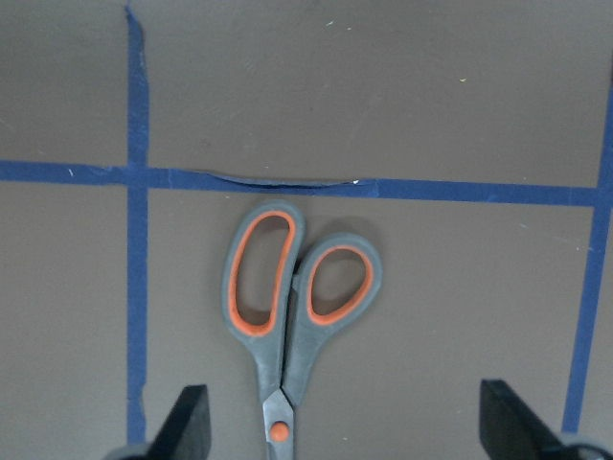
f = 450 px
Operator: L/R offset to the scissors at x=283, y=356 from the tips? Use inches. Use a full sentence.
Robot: The left-right offset of the scissors at x=283, y=356 with respect to the end effector is 1.0 in to the left.
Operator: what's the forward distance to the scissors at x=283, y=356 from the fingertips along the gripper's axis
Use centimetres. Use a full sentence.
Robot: The forward offset of the scissors at x=283, y=356 from the gripper's fingertips along the gripper's axis is 6.8 cm.
